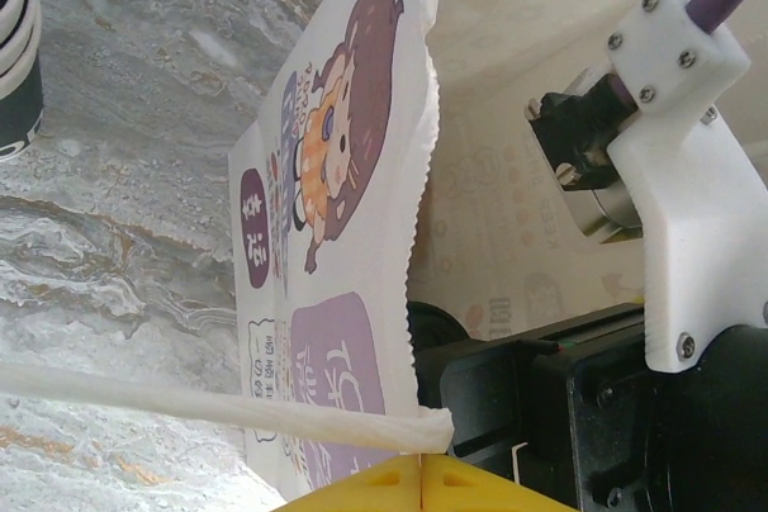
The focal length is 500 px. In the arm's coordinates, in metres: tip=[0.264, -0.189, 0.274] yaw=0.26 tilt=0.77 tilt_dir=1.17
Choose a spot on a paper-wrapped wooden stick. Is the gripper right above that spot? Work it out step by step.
Paper-wrapped wooden stick: pixel (426, 432)
Going straight down, the gripper lands at: (209, 401)
Error right in the picture ≈ 0.002 m
Error up in the picture ≈ 0.010 m (measured in the arm's xy plane; from this camera angle, the point appears below the landing spot)
Picture right, in the arm's axes = (cos(yaw), sin(yaw)) = (cos(0.26), sin(0.26)) = (0.966, 0.257)
Picture up, in the arm's axes = (-sin(yaw), cos(yaw)) = (-0.257, 0.966)
Move = error right × picture right + error up × picture up = 0.002 × (0.966, 0.257) + 0.010 × (-0.257, 0.966) = (-0.001, 0.010) m
New position = tip + move = (0.264, -0.189) + (-0.001, 0.010) = (0.263, -0.179) m
Length of the move = √((-0.001)² + 0.010²) = 0.010 m
Lined up (within 0.02 m)? 0.010 < 0.02, so yes
